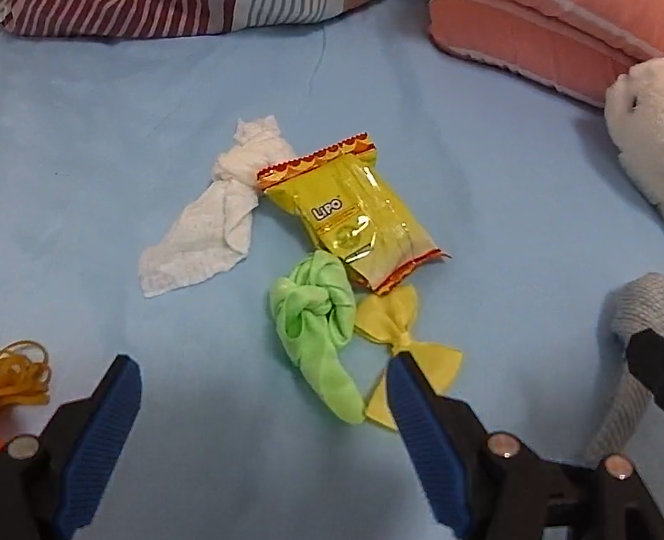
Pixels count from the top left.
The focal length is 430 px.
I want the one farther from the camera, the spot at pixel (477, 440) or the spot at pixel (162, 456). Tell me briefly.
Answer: That's the spot at pixel (162, 456).
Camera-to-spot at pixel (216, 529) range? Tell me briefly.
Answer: Around 14.3cm.
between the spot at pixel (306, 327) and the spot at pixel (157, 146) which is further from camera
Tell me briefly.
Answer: Probably the spot at pixel (157, 146).
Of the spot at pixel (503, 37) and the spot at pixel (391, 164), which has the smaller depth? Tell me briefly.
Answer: The spot at pixel (391, 164), it seems.
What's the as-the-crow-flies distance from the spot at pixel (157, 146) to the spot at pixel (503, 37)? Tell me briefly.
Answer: Just about 29.8cm.
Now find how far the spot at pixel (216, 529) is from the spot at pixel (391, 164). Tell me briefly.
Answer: About 21.8cm, straight-line.
